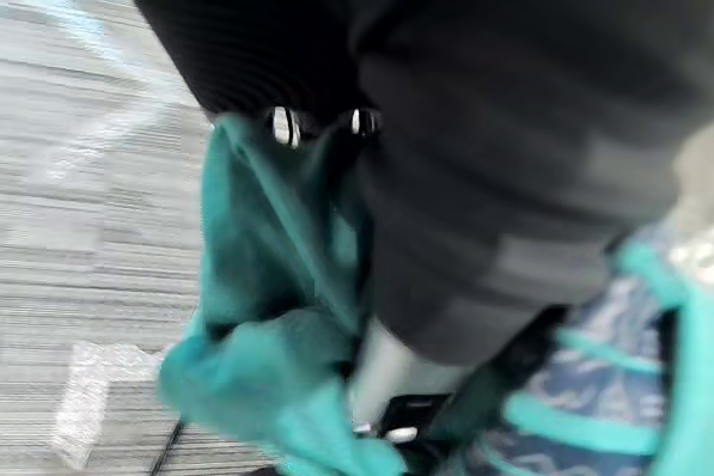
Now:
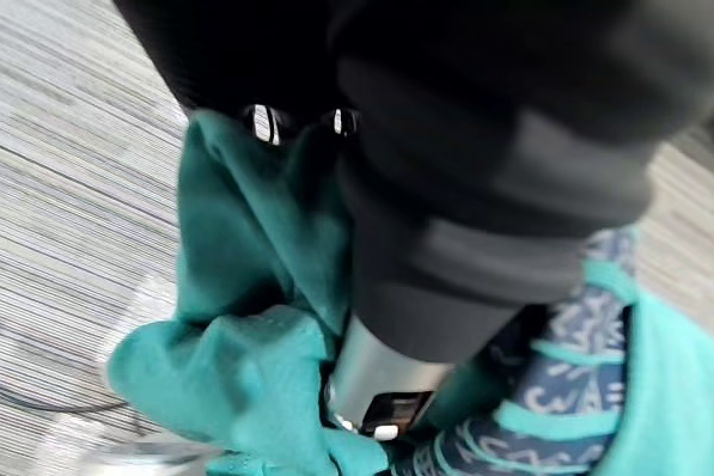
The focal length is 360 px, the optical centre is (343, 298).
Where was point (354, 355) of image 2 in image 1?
moved
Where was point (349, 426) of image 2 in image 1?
moved
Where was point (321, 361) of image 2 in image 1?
moved
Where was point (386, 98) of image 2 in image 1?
on the gripper
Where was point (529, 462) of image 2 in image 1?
moved
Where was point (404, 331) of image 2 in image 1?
on the gripper
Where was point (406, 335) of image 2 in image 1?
on the gripper
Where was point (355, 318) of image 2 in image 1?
moved
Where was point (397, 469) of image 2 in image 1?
on the gripper
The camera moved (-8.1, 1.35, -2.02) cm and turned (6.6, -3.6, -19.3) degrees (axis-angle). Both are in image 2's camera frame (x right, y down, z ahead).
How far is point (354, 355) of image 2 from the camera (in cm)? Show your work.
Match in image 1: it moved, so can't triangulate
Depth by eye ≈ 7.9 cm
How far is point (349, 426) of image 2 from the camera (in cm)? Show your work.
Match in image 1: it moved, so can't triangulate
Depth by eye ≈ 8.5 cm
